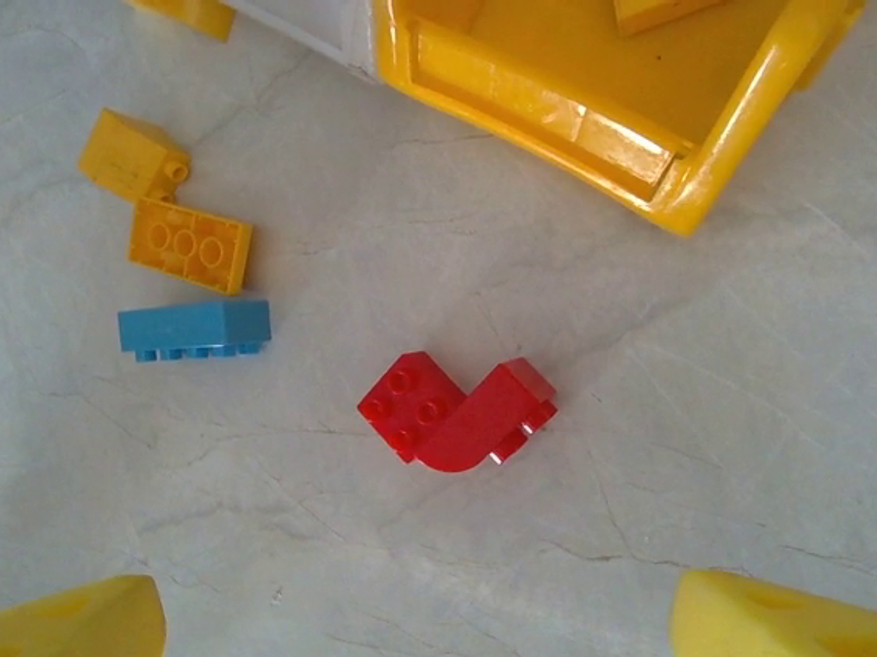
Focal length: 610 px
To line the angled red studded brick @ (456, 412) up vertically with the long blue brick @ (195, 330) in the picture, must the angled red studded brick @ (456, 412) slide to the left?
yes
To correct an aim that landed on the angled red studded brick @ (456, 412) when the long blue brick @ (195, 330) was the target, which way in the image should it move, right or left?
left
